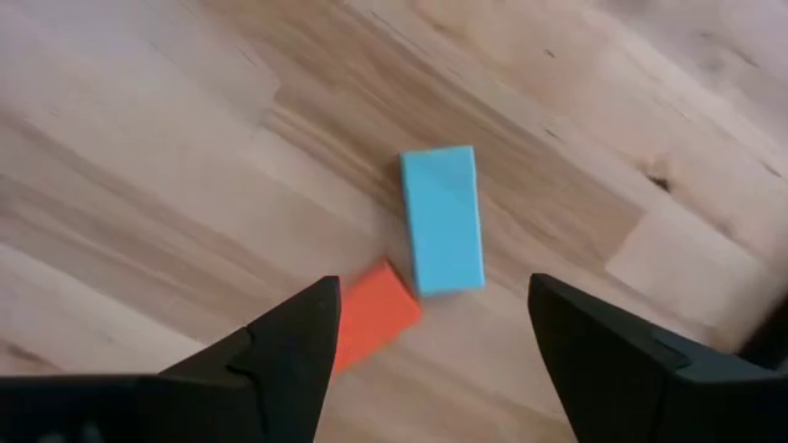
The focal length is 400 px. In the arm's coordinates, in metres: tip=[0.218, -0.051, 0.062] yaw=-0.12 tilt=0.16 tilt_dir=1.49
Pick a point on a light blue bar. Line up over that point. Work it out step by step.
Light blue bar: at (440, 220)
Where the gripper would land: (427, 236)
Gap right in the image: about 0.005 m
Gap up in the image: about 0.007 m
Image right, in the arm's axes = (cos(yaw), sin(yaw)) = (cos(-0.12), sin(-0.12)) = (0.993, -0.120)
Image up, in the arm's axes = (-sin(yaw), cos(yaw)) = (0.120, 0.993)
Move = gap right * image right + gap up * image up = 0.005 * (0.993, -0.120) + 0.007 * (0.120, 0.993) = (0.006, 0.006) m
New position = tip + move = (0.218, -0.051) + (0.006, 0.006) = (0.224, -0.045) m
Distance to move = sqrt(0.006^2 + 0.006^2) = 0.008 m
Lined up before moving (within 0.02 m)? 0.008 < 0.02, so yes
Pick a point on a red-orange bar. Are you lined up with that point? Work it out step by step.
Red-orange bar: at (371, 313)
Where the gripper would land: (427, 236)
Gap right in the image: about -0.024 m
Gap up in the image: about -0.034 m
Image right, in the arm's axes = (cos(yaw), sin(yaw)) = (cos(-0.12), sin(-0.12)) = (0.993, -0.120)
Image up, in the arm's axes = (-sin(yaw), cos(yaw)) = (0.120, 0.993)
Move = gap right * image right + gap up * image up = -0.024 * (0.993, -0.120) + (-0.034) * (0.120, 0.993) = (-0.028, -0.031) m
New position = tip + move = (0.218, -0.051) + (-0.028, -0.031) = (0.190, -0.082) m
Distance to move = sqrt((-0.028)^2 + (-0.031)^2) = 0.042 m
Lined up (within 0.02 m)? 0.042 >= 0.02, so no
